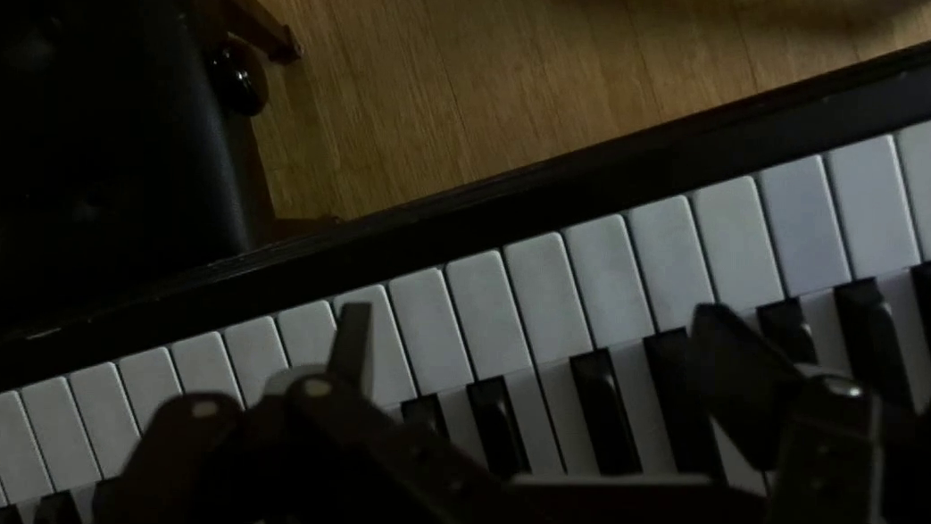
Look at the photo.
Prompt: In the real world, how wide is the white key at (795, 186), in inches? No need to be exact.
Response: 1

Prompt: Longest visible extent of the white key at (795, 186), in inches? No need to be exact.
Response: 2

